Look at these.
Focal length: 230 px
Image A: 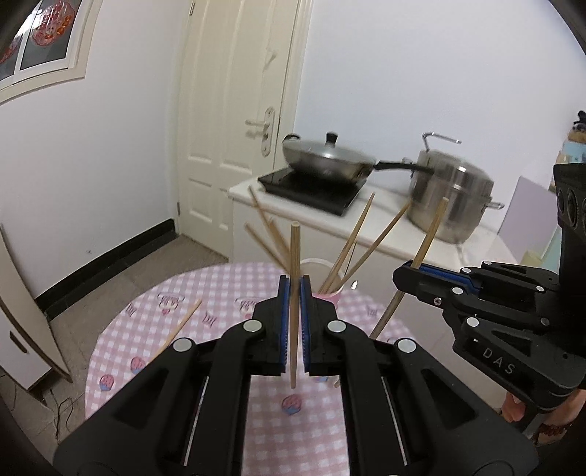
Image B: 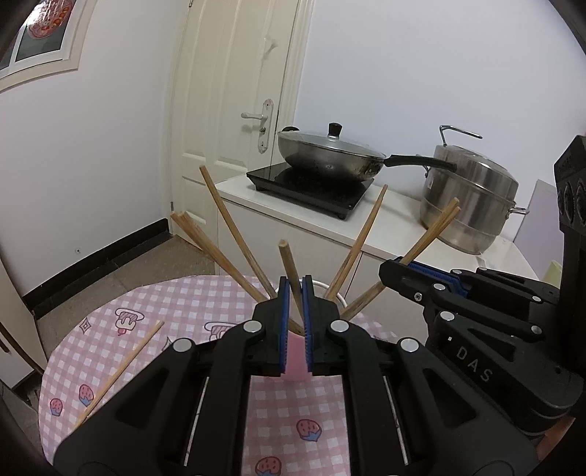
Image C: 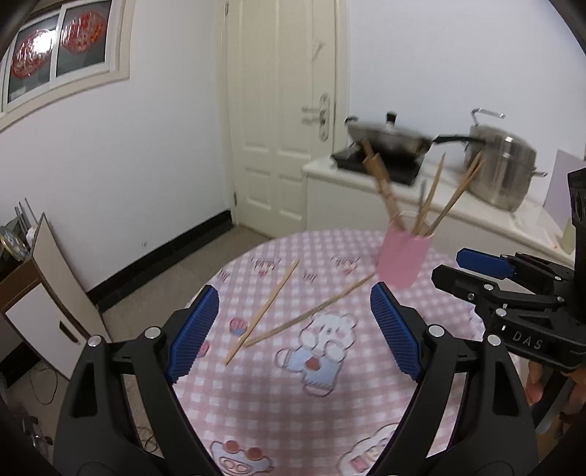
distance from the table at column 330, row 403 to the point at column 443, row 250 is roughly 528 mm
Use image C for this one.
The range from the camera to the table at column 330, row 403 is 202 mm.
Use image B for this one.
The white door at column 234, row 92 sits 966 mm from the camera.
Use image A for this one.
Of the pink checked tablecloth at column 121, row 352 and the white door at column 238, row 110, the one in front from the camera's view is the pink checked tablecloth.
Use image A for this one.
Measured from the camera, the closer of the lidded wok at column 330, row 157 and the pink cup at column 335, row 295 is the pink cup.
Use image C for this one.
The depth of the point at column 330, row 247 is 467 mm.
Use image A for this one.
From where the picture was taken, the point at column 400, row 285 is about 142 mm away.
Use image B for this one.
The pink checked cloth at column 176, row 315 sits 284 mm from the camera.
